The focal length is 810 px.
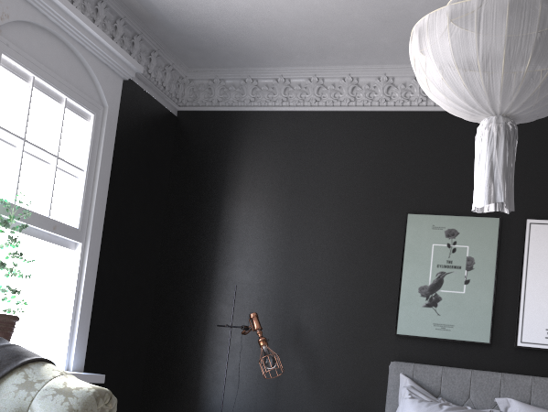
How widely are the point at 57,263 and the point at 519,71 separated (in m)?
4.20

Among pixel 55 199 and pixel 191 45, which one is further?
pixel 191 45

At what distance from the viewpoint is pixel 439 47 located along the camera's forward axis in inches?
131

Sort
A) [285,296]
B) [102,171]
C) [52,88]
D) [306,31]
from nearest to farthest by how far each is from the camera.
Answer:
1. [52,88]
2. [102,171]
3. [306,31]
4. [285,296]

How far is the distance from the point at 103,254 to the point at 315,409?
2281 mm

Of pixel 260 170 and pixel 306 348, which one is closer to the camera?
pixel 306 348

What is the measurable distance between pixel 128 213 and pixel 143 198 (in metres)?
0.32

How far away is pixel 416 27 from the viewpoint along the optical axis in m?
3.48

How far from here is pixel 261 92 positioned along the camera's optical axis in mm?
7802

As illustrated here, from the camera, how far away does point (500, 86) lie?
3.27m

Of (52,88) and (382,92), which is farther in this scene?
(382,92)

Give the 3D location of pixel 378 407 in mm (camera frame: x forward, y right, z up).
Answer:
(6895, 893, -1726)

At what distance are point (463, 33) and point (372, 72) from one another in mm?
4284

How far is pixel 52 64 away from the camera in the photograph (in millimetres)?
5784

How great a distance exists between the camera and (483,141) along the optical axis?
3.41 m

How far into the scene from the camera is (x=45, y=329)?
624 centimetres

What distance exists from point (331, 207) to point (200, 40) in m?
1.89

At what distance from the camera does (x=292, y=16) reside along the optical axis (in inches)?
261

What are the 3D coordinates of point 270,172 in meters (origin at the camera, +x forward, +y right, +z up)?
(7.66, -0.04, 0.31)

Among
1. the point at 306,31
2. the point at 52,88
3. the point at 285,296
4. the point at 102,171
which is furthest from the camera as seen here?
the point at 285,296

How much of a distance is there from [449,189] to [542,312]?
130 centimetres

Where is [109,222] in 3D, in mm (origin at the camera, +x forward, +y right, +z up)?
(6834, -1399, -134)

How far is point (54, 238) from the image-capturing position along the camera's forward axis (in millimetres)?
5928
